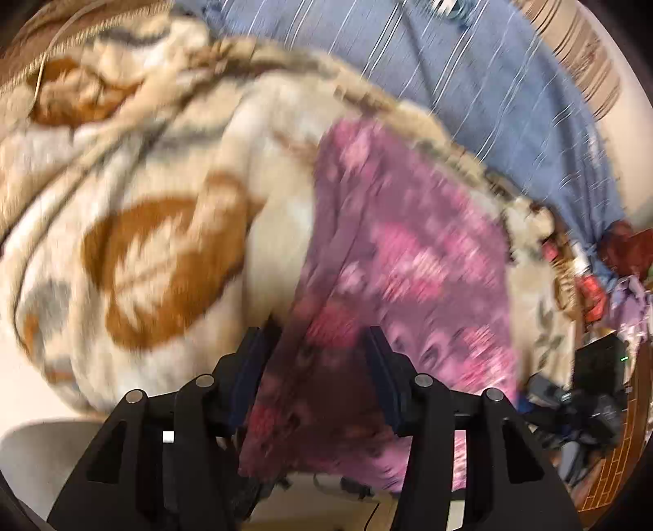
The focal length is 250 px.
Tell me the distance between the camera and the spot at <350, 444>.
114 mm
Depth to the spot at <145, 244>, please.
138 mm
The spot at <224, 260> — depth?
136 mm
As seen in the photo, which lies farther from the camera: the spot at <271, 161> or the spot at <523, 335>?
the spot at <523, 335>
The spot at <350, 444> is how far from the spot at <523, 335>?
303 mm
